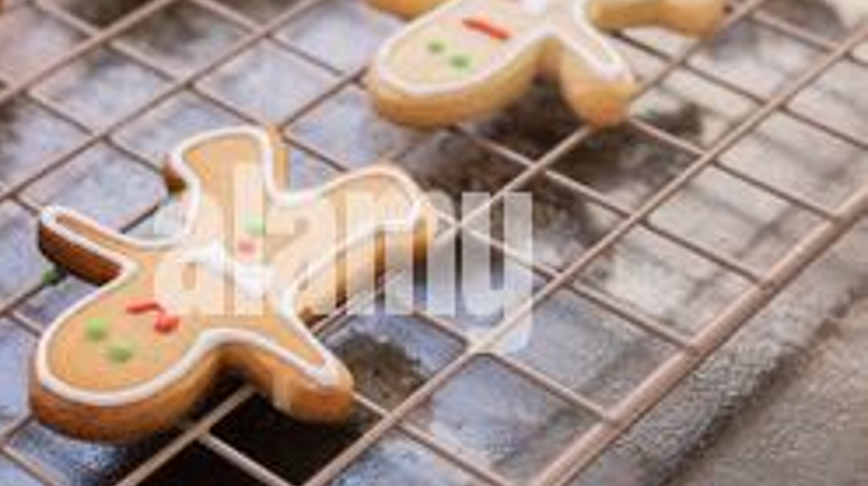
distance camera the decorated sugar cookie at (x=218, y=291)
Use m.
0.628 m
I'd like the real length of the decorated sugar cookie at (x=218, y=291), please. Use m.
0.085 m
